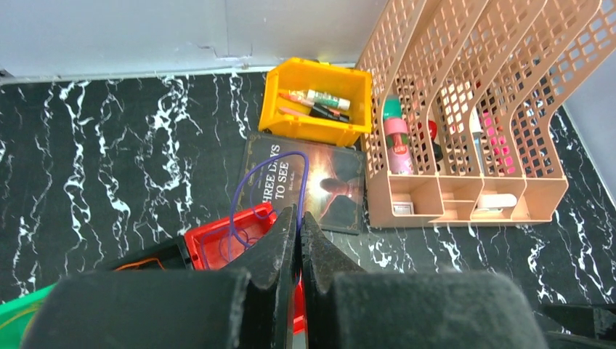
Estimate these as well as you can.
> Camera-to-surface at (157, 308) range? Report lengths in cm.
3.1 cm
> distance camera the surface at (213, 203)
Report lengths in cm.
49.9 cm
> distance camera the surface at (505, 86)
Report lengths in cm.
56.0 cm
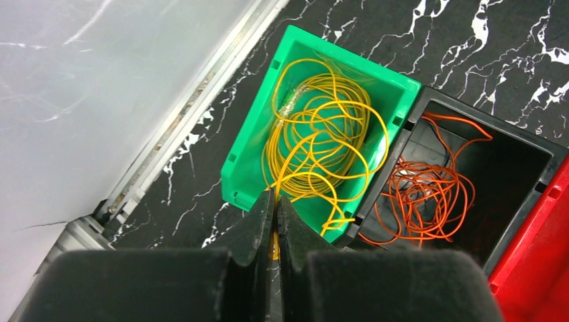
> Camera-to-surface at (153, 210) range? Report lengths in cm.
36.5 cm
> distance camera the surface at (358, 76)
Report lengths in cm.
25.3 cm
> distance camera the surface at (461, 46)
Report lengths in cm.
29.4 cm
